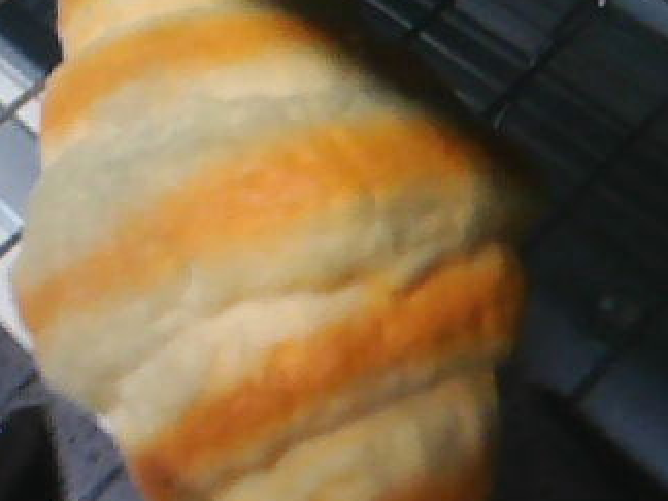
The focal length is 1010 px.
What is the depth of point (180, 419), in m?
0.141
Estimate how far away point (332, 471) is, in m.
0.140
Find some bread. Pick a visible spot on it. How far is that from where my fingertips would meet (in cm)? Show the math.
Where the fingertips would meet: pixel (290, 471), depth: about 11.7 cm
Bread: pixel (269, 279), depth: about 14.4 cm
Forward = object depth - fingertip depth = 14.4 - 11.7 = 2.7 cm
Right of the fingertips: about -0.3 cm
Down from the fingertips: about -2.0 cm
Total distance = sqrt(forward^2 + right^2 + down^2) = sqrt(2.7^2 + (-0.3)^2 + (-2.0)^2) = 3.4 cm
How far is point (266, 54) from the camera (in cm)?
15.1
